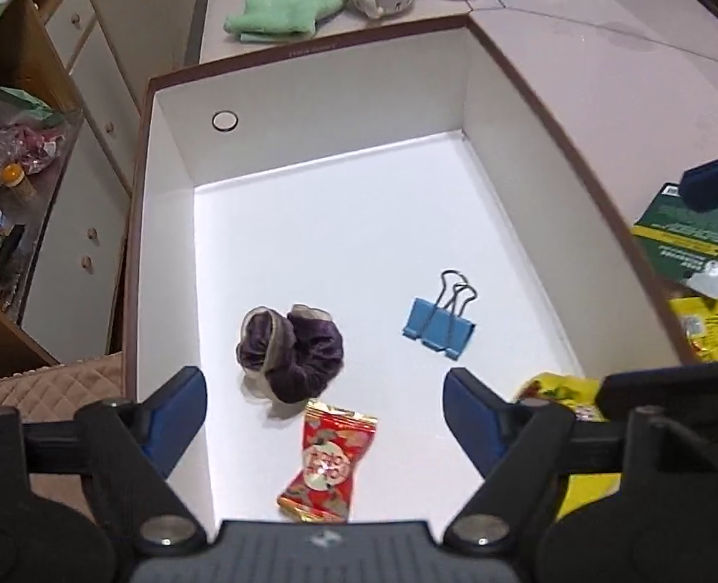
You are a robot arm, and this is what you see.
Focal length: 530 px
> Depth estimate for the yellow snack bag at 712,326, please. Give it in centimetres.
30.9 cm.
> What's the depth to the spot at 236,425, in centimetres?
31.8 cm.
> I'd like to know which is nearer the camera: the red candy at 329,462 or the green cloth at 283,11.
The red candy.
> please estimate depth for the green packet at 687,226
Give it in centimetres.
34.8 cm.
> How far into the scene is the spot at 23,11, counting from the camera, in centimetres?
79.9 cm.
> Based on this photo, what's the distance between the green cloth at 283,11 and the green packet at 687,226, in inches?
19.0 in.
